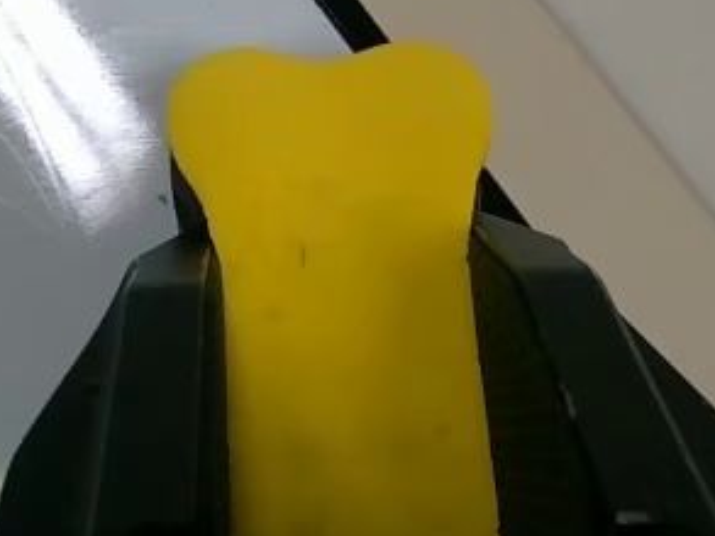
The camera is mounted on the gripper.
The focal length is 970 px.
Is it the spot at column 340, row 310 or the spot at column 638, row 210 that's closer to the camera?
spot at column 340, row 310
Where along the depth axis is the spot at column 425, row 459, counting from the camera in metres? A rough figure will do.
0.08
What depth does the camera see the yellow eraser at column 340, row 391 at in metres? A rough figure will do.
0.09
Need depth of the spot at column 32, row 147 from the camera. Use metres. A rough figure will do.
0.11
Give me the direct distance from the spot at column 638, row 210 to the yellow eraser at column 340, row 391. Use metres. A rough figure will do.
0.05
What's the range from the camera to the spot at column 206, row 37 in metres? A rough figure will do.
0.11
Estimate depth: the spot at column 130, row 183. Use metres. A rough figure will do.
0.11
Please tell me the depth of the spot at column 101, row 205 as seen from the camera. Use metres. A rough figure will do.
0.11
